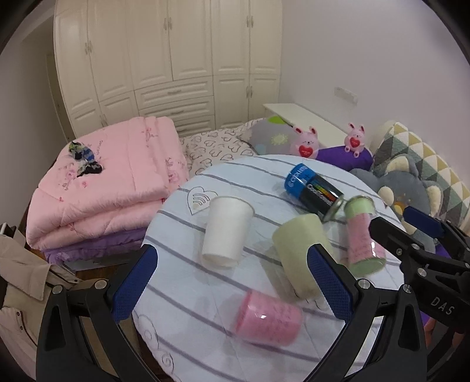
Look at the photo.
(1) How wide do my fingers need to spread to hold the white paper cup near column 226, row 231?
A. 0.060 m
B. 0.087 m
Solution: A
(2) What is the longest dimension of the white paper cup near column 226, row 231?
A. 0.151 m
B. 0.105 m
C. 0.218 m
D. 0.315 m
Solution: B
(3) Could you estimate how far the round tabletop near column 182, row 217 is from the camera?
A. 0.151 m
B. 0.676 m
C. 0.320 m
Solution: C
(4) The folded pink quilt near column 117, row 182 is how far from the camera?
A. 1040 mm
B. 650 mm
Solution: B
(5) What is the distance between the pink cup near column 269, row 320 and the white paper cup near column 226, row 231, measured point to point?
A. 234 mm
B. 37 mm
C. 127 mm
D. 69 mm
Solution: C
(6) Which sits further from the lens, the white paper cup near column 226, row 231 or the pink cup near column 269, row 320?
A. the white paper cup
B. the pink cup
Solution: A
